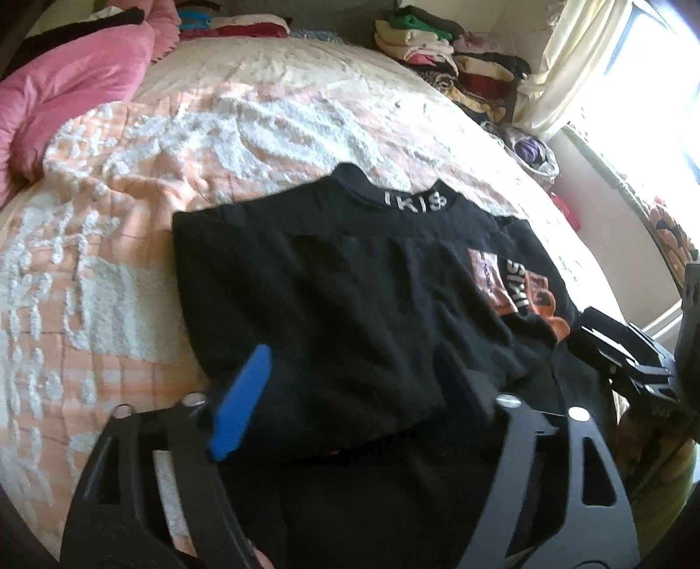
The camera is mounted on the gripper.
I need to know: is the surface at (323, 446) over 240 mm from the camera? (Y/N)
N

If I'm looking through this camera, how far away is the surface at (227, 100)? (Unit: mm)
From where the picture was taken, the surface at (227, 100) is about 314 mm away.

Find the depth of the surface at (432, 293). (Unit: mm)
The surface at (432, 293) appears at a camera distance of 189 mm.

